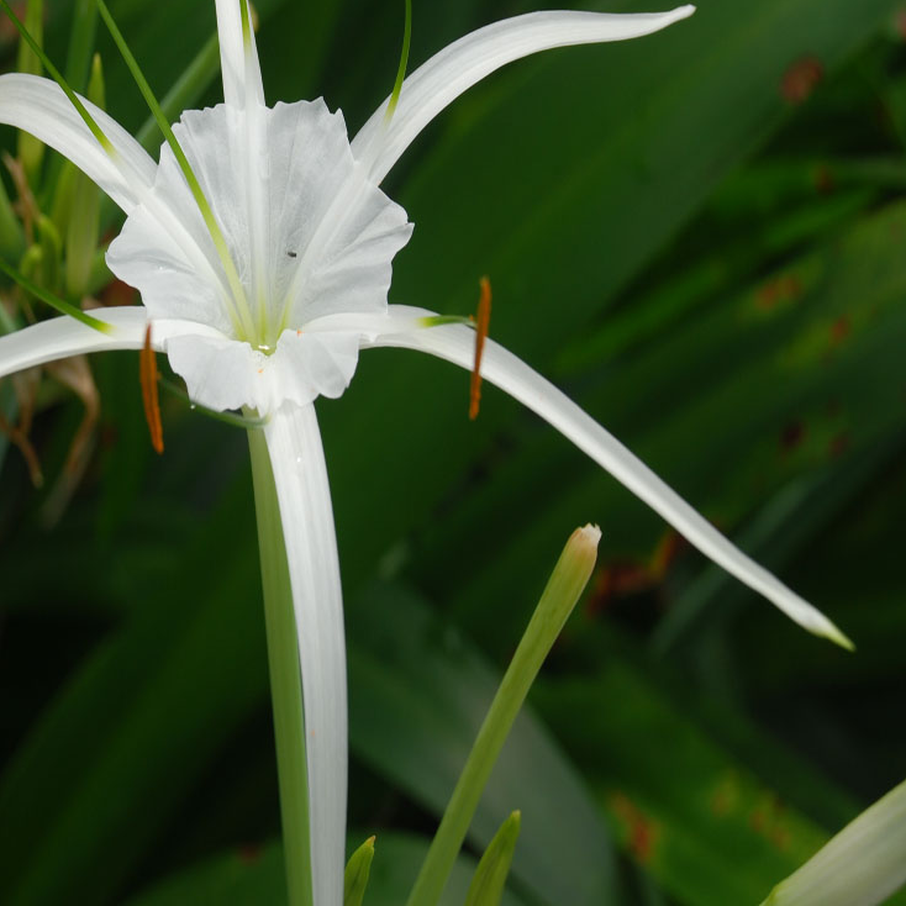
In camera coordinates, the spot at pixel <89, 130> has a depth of 25.9cm.
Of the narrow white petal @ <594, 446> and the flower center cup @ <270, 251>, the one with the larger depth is the flower center cup.
